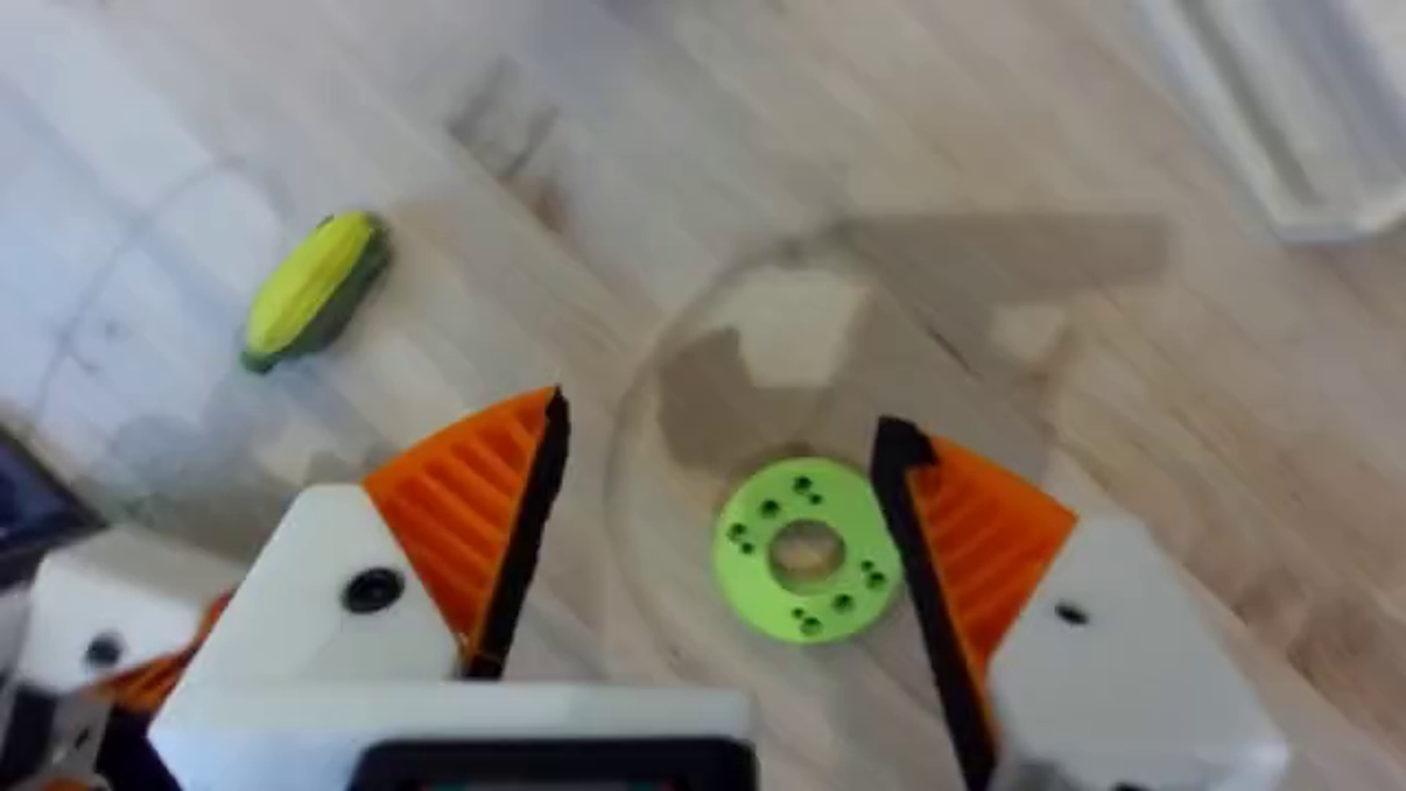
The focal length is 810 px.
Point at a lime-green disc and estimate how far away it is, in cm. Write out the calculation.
Pixel: (802, 493)
Edge pixels: (768, 467), (837, 641)
Span in pixels = √((837 - 768)² + (641 - 467)²) = 187 px
Physical span ≈ 9.0 cm
Distance from the camera = focal length · physical span / span in pixels = 810 · 9.0 / 187 = 39.0 cm
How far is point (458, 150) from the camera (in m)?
0.391
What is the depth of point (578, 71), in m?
0.379
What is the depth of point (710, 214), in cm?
38.0
